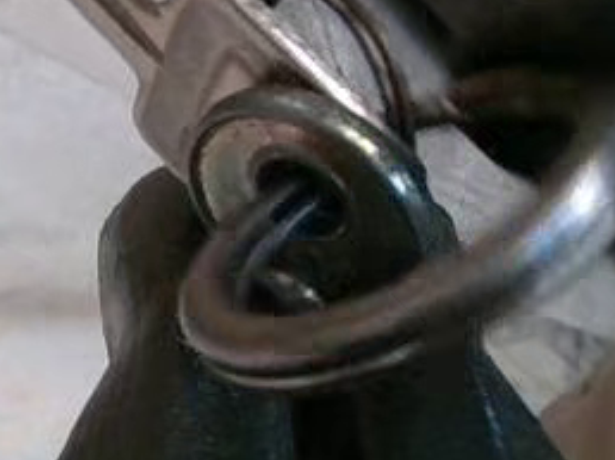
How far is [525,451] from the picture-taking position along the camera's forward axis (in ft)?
0.218

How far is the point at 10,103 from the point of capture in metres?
1.146

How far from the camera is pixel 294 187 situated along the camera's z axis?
0.073 m

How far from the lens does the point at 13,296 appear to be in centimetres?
98.7

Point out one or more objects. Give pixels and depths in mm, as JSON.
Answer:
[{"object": "keys", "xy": [272, 106], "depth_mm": 73}]

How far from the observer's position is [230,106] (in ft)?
0.245

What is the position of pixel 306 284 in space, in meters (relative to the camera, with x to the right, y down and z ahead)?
(0.000, 0.004, 0.073)

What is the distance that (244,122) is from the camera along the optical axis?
0.074 metres

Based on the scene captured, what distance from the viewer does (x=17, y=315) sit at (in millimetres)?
978

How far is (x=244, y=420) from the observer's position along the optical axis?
2.51 inches

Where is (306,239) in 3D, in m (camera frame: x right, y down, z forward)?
(0.000, 0.001, 0.074)
